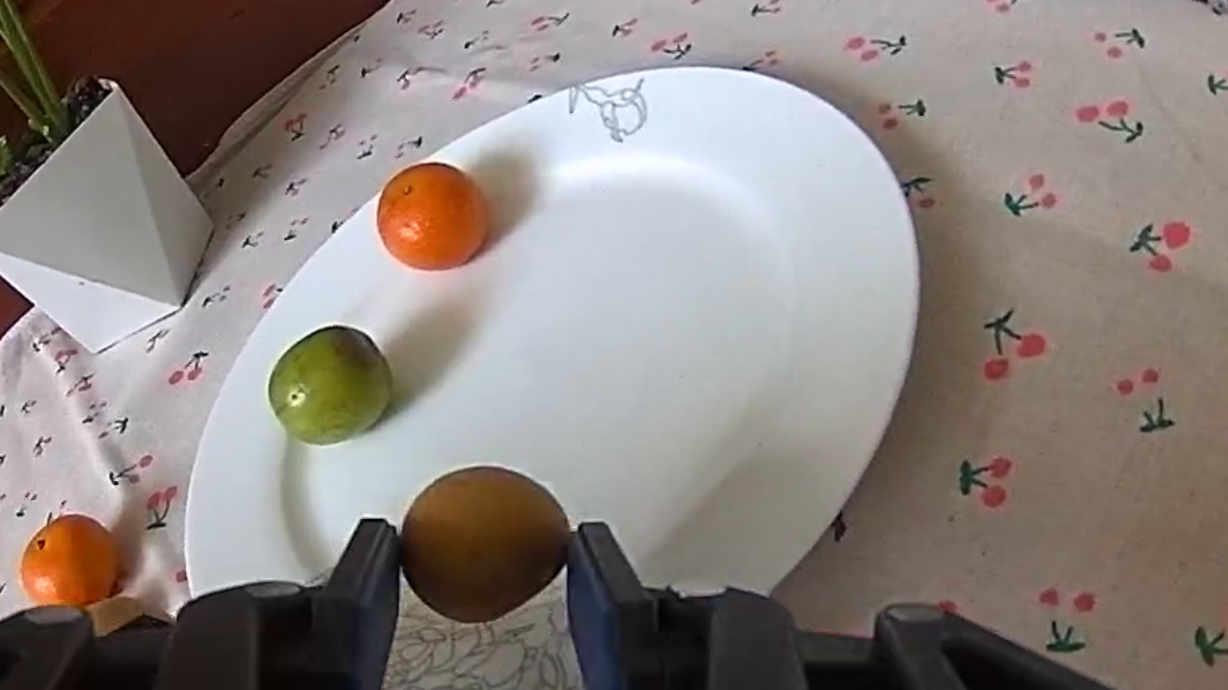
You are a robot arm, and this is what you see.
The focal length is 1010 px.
- Could you work out the distance between the white plate at (x=680, y=330) and the orange at (x=433, y=209) (inches)? Number only.
= 3.4
- As seen in the photo, which lies farther from the camera: the white plate or the orange at (x=433, y=209)?
= orange
- How wide should I open the fingers to get around the orange at (x=433, y=209) (inches)? Number only.
= 1.3
- How wide is the green fruit at (x=328, y=391), for grasping purposes (inches)? Number only.
= 1.3
